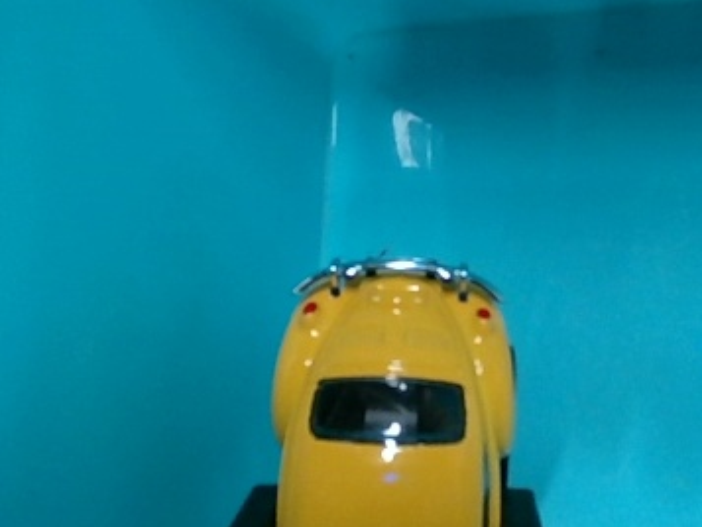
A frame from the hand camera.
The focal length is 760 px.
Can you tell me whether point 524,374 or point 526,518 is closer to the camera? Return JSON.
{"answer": "point 526,518"}
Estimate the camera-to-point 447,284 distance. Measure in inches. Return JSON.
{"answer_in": 5.9}
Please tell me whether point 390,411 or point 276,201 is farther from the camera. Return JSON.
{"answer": "point 276,201"}
